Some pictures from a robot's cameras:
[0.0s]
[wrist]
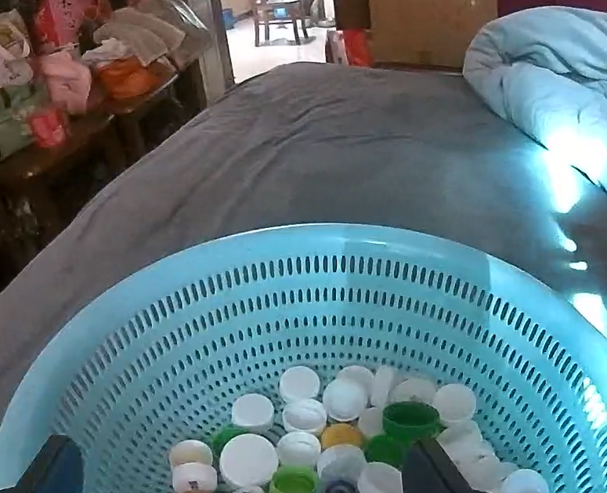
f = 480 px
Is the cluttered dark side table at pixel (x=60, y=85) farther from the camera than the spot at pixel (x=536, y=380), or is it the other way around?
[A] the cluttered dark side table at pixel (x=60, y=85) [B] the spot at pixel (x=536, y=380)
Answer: A
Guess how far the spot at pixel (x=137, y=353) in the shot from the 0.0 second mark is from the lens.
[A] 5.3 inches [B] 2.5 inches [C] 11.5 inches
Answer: C
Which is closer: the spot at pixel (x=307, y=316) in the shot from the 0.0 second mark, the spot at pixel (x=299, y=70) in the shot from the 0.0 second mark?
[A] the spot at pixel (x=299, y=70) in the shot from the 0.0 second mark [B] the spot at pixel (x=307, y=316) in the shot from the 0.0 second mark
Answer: B
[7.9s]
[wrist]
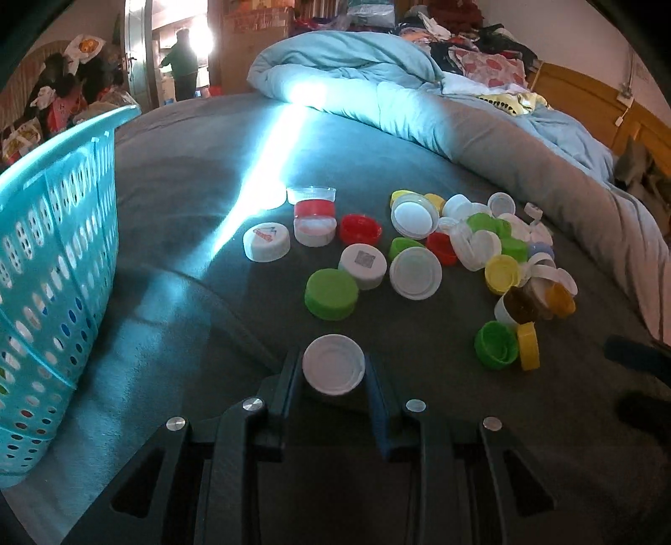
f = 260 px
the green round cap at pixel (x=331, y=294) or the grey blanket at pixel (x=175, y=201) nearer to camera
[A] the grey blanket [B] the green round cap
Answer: B
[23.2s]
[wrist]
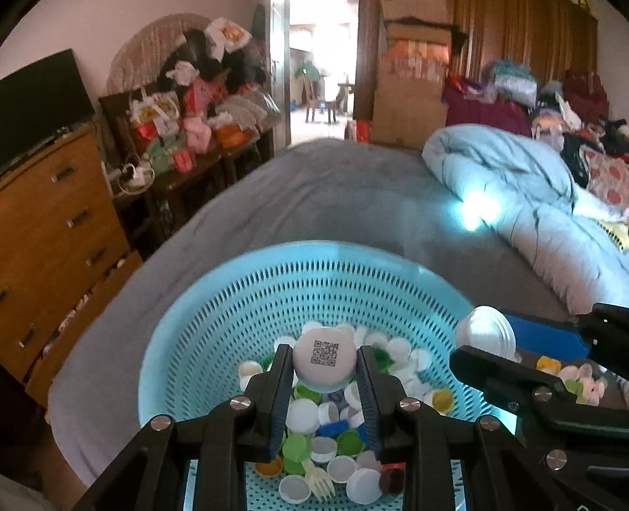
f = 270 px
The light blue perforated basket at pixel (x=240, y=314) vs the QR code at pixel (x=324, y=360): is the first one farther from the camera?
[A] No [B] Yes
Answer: B
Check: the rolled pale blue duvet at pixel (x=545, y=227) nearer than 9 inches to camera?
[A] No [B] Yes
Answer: A
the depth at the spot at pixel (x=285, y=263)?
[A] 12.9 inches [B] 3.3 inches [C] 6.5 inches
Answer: A
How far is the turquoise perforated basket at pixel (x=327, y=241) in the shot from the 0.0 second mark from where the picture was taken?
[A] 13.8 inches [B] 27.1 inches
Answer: A
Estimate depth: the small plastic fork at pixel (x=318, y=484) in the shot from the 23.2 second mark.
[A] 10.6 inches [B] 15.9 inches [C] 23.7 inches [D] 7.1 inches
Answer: D
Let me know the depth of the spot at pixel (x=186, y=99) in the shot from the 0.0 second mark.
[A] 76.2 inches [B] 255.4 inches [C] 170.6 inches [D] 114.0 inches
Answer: A
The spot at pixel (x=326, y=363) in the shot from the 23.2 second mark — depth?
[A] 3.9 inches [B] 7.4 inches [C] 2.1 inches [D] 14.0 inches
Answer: A
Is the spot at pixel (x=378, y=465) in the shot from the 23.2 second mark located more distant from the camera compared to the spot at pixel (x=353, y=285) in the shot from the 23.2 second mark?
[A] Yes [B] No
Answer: B
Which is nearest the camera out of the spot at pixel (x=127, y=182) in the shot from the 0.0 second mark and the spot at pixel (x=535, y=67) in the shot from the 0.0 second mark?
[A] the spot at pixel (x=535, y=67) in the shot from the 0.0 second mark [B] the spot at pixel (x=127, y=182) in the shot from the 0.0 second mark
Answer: B
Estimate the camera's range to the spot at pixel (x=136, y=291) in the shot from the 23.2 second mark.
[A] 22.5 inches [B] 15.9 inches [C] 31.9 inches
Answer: B
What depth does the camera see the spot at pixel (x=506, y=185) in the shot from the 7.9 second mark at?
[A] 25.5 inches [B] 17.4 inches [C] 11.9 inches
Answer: C
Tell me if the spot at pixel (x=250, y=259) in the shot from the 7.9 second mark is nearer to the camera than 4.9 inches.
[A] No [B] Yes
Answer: A
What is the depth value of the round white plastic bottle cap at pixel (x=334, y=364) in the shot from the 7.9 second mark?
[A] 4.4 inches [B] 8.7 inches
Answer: A
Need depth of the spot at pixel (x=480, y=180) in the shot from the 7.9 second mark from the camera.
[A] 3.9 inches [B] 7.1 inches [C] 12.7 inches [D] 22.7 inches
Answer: C
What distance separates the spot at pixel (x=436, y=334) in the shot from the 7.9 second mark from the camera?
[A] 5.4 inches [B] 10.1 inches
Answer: A
